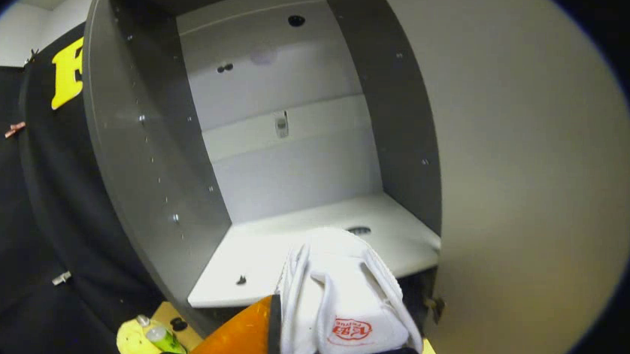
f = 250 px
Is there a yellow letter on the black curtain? Yes, a yellow letter shape is hanging on the black fabric at the left.
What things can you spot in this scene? A grey cabinet with white shelf, white fabric item, black curtain, yellow letter, clips, orange gripper part
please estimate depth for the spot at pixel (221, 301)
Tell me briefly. Roughly 25.4 cm.
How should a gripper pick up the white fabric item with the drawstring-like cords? Pinch a fold of the fabric gently and lift slowly, keeping the loose cords from snagging.
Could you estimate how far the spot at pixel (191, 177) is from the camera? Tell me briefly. Around 37.9 cm.
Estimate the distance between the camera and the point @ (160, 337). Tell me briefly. I'd estimate 32.7 cm.
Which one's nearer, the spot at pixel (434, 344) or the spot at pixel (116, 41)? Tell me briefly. The spot at pixel (116, 41), by the look of it.
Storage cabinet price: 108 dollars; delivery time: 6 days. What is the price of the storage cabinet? 108 dollars
